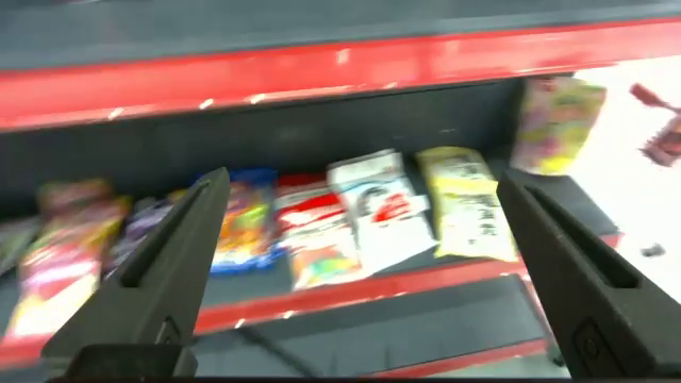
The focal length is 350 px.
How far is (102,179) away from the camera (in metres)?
0.71

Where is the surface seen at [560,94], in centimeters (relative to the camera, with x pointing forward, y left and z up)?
(70.0, -44.5, 21.4)

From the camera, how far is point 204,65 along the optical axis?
280 mm

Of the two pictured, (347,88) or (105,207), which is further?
(105,207)

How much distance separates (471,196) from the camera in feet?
2.31

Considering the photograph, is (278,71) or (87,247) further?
(87,247)

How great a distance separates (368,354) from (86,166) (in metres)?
0.78

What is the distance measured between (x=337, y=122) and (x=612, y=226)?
584mm

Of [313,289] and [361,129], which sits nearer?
[313,289]

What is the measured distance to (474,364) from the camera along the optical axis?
94.5cm

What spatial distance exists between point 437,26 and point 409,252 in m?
0.41

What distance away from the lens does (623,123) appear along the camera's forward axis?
711mm

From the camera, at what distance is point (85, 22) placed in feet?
1.09

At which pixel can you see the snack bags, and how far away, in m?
(372, 207), 0.654 m

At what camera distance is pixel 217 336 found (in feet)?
3.04

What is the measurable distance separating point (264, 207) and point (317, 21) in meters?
0.42

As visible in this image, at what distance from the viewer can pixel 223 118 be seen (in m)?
0.67

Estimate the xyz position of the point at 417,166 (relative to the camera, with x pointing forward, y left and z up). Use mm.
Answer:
(792, -175, 75)
